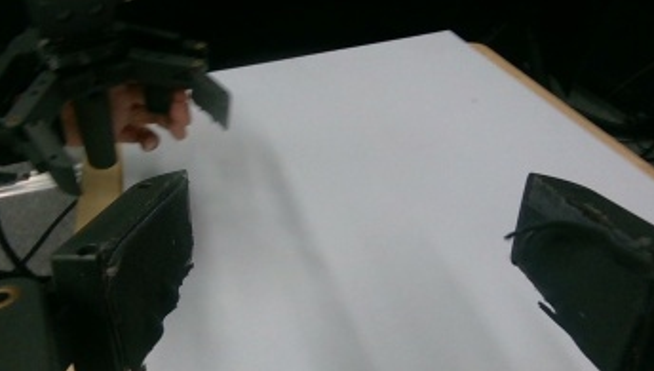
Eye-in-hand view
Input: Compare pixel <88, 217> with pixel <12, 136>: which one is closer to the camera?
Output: pixel <12, 136>
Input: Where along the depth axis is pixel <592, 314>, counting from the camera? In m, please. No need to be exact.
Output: 0.08
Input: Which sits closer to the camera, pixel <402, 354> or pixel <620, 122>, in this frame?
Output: pixel <402, 354>
